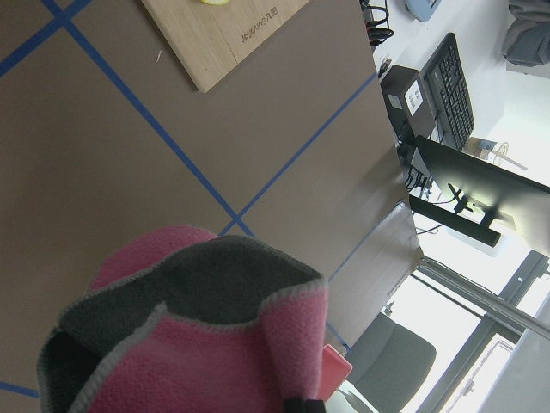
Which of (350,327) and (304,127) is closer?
(304,127)

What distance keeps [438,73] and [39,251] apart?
1.032 m

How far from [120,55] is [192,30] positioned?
9.3 cm

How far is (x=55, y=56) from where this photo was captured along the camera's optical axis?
0.421 meters

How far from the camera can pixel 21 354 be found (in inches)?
21.33

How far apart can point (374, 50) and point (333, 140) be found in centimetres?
24.6

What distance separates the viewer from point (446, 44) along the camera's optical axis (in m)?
1.068

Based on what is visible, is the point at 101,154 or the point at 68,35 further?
the point at 101,154

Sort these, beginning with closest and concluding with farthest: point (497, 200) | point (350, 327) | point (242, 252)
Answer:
point (242, 252) → point (497, 200) → point (350, 327)

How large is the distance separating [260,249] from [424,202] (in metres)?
1.040

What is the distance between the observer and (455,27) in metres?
1.082

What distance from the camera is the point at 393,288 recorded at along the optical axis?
52.07 inches

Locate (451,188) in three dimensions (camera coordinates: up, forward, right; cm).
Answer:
(5.5, 106.5, 46.9)

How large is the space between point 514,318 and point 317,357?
1236 mm

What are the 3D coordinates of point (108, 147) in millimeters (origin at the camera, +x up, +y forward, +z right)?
(77, 500, -208)

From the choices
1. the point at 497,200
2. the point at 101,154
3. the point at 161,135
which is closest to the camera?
the point at 101,154

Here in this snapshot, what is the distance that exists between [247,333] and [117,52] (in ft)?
1.330

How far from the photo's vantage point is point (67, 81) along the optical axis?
0.439 metres

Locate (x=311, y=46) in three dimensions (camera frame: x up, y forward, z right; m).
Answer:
(0.263, 0.646, 0.058)

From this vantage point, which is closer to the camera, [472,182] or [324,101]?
[324,101]

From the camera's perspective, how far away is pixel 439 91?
3.688 feet

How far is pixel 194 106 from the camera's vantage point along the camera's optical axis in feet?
1.822

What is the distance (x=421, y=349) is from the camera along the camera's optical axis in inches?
81.01
